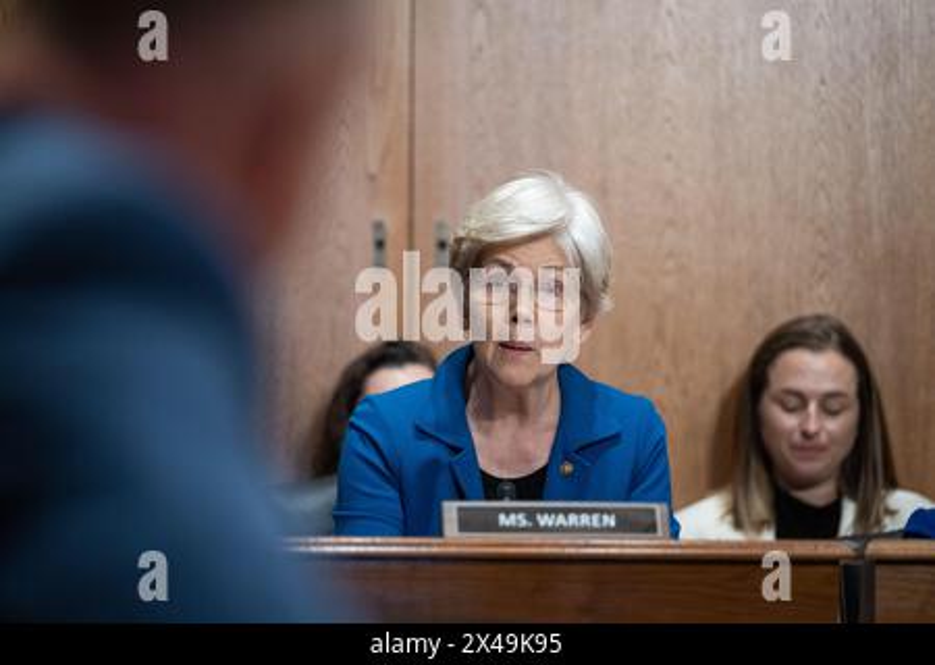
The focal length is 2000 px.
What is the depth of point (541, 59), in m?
3.535
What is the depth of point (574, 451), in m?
2.424
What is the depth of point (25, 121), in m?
1.391
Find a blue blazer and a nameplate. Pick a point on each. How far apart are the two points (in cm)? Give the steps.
Blue blazer: pixel (443, 451), depth ≈ 241.1 cm
Nameplate: pixel (555, 518), depth ≈ 214.6 cm
Gap across the image ≈ 13.5 cm
Depth gap = 241.1 - 214.6 = 26.5 cm
Total distance = sqrt(gap across the image^2 + depth gap^2) = sqrt(13.5^2 + 26.5^2) = 29.7 cm
